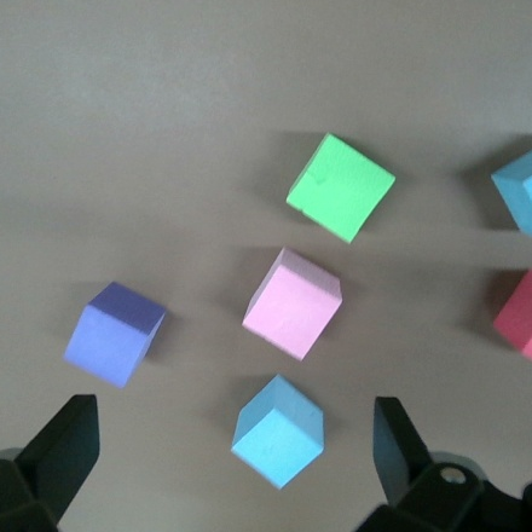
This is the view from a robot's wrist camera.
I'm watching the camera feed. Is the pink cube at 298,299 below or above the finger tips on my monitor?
above
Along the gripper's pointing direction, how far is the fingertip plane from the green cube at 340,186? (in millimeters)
199 mm
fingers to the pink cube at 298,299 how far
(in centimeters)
22 cm
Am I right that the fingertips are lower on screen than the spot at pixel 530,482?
no
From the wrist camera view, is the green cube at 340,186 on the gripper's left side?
no
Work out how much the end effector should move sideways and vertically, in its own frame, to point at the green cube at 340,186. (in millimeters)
67 mm to the right and 90 mm up
